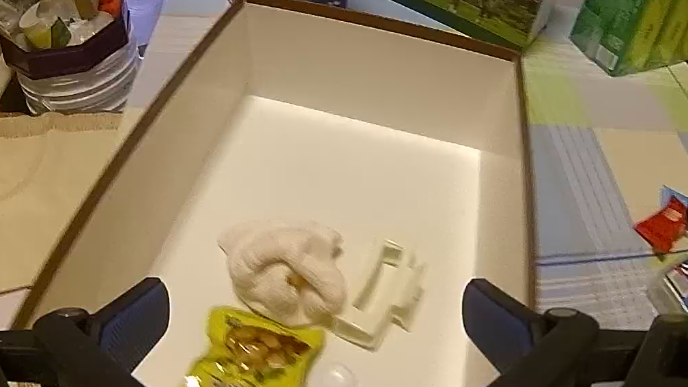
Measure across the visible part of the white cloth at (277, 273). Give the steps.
True size ≈ 6.9 cm
Endpoints: (231, 278), (337, 267)
Apparent size = √((337 - 231)² + (278 - 267)²) = 107 px
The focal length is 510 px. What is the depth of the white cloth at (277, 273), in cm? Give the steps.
Distance from the camera = focal length · true size / apparent size = 510 · 6.9 / 107 = 32.9 cm
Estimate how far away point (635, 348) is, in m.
0.08
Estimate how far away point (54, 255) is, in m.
0.23
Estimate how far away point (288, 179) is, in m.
0.43
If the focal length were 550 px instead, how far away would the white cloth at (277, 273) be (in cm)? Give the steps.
Distance from the camera = focal length · true size / apparent size = 550 · 6.9 / 107 = 35.5 cm
